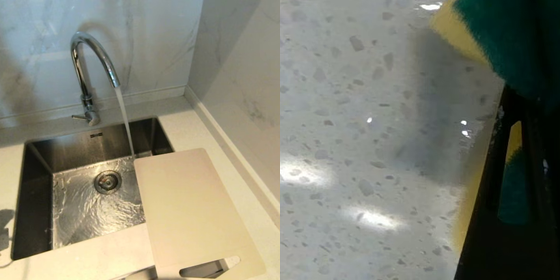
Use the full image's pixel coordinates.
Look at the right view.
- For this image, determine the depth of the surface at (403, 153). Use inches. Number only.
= 5.9
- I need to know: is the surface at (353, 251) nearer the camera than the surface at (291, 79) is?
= No.
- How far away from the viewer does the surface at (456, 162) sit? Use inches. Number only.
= 5.8
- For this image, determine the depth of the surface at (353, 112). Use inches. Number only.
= 5.7
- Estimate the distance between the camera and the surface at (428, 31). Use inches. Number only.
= 5.0
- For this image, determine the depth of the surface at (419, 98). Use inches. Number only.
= 5.4
